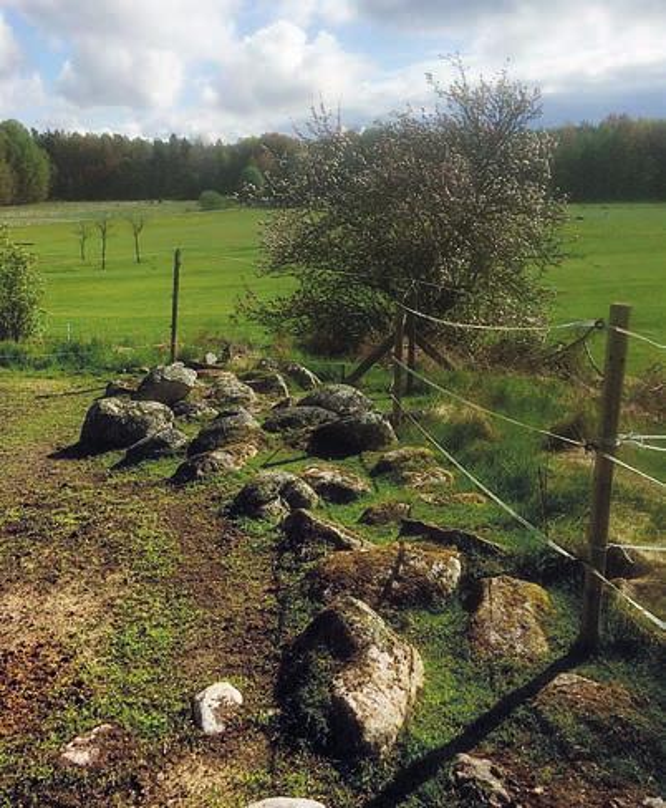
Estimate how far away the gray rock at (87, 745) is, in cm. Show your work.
Opposite edges: (68, 763), (115, 726)
Physical size ≈ 32.4 cm
Size in pixels = √((115 - 68)² + (763 - 726)²) = 60 px
Focal length ≈ 850 px
Depth = focal length × physical size / size in pixels = 850 × 32.4 / 60 = 459.0 cm
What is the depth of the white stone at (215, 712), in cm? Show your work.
Opposite edges: (218, 682), (218, 734)
Physical size ≈ 29.9 cm
Size in pixels = 734 - 682 = 52 px
Depth = focal length × physical size / size in pixels = 850 × 29.9 / 52 = 488.8 cm
